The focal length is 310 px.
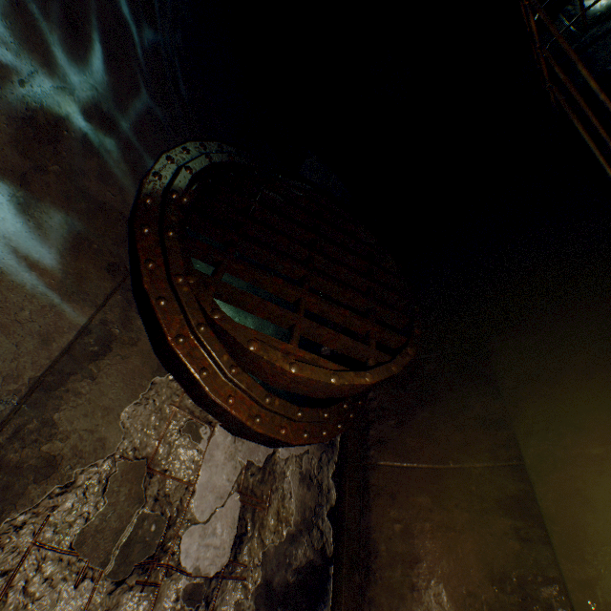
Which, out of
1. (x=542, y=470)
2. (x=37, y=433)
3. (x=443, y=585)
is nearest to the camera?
(x=37, y=433)

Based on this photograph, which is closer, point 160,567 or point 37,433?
point 37,433

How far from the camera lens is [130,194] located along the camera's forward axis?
2047mm

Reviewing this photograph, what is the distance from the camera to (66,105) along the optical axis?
1.63 metres

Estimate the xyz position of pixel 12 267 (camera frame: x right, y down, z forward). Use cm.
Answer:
(-132, -17, 138)

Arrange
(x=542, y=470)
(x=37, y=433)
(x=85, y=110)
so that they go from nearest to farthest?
(x=37, y=433), (x=85, y=110), (x=542, y=470)

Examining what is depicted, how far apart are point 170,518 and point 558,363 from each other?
350 centimetres

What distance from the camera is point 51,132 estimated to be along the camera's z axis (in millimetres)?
1555

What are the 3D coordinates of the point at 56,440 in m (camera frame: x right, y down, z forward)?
(-1.15, 0.62, 1.41)

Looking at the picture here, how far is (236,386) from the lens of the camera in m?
2.07

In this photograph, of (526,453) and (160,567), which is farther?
(526,453)

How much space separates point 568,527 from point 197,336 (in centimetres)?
304

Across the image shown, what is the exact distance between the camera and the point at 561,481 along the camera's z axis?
2.45 meters

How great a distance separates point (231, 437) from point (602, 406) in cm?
305

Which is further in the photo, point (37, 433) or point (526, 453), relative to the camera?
point (526, 453)

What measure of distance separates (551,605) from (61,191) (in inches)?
155

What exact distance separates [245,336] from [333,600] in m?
2.17

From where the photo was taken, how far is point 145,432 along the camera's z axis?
1.75 meters

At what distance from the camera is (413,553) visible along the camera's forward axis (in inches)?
99.9

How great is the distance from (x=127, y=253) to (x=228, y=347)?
886 millimetres

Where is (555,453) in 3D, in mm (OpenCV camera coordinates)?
(2105, 1252, 2576)

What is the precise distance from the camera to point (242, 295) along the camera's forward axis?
90.1 inches

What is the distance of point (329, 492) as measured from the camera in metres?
2.78
